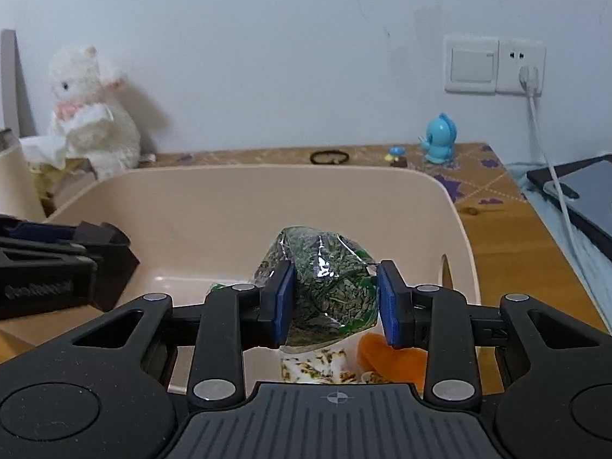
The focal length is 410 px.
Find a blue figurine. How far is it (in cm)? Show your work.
Location: (440, 138)
Edge pixels: (435, 163), (441, 113)
Size in the image = sqrt((441 - 435)^2 + (163 - 113)^2) = 50 px
True size ≈ 7.5 cm
Distance = focal length * true size / size in the image = 410 * 7.5 / 50 = 61.5 cm
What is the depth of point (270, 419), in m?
0.051
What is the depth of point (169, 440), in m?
0.044
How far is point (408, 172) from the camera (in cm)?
30.1
